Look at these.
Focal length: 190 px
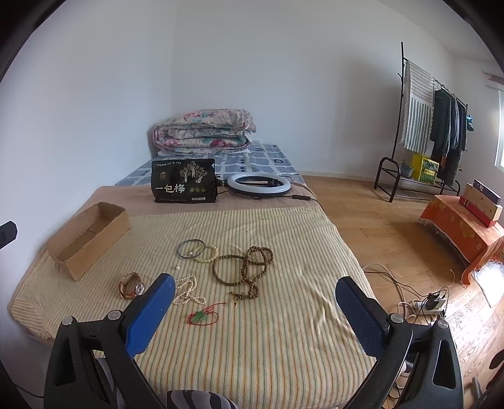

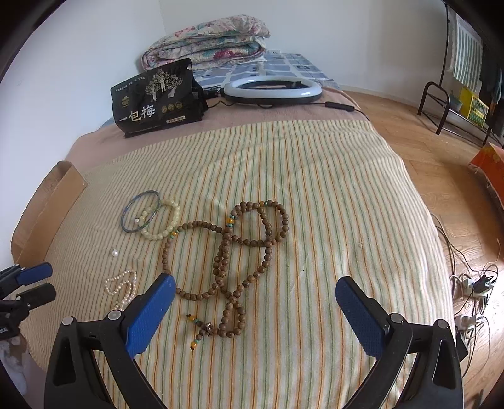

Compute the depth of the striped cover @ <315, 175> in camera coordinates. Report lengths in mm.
236 millimetres
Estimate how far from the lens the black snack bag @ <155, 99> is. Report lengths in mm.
334 millimetres
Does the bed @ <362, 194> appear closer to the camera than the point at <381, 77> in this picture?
yep
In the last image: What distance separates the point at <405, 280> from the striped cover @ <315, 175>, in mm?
168 millimetres
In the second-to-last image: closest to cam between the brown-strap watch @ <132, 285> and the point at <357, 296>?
the point at <357, 296>
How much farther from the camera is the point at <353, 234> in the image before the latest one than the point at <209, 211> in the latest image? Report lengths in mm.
875 millimetres
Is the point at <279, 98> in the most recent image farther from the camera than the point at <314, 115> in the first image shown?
nope
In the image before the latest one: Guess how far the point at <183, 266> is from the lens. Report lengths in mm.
397 millimetres
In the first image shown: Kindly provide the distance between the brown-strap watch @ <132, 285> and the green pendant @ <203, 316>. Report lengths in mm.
176 millimetres
